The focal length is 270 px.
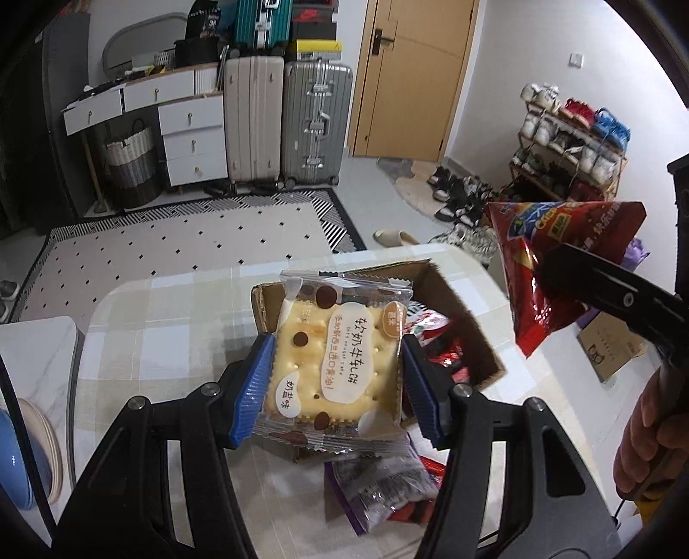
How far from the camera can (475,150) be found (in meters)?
2.27

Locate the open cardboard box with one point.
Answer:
[433,292]

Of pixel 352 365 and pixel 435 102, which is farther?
pixel 435 102

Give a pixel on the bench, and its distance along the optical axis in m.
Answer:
[172, 310], 0.359 m

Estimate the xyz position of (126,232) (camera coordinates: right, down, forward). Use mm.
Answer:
(-1355, -253, 1225)

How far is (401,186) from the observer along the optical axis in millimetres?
2081

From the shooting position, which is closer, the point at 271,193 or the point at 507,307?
the point at 507,307

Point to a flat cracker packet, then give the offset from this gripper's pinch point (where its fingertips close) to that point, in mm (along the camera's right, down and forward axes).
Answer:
(340, 361), offset (-1, 3, -23)

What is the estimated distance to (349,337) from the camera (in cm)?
11.3

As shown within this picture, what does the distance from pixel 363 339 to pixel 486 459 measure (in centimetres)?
7.5

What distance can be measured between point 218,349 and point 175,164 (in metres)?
1.56

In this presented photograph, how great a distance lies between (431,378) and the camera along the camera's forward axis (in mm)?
82

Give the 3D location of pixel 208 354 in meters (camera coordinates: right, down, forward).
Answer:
(-0.187, 0.112, 0.320)

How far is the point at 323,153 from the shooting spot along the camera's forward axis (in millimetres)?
1566

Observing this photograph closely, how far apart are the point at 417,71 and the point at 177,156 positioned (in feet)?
6.65

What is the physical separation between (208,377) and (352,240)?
1.21m

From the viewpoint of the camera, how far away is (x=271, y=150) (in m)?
1.47

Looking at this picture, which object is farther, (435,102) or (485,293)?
(435,102)

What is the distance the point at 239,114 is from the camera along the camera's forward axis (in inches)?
48.78

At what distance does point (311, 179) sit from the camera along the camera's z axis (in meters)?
1.69
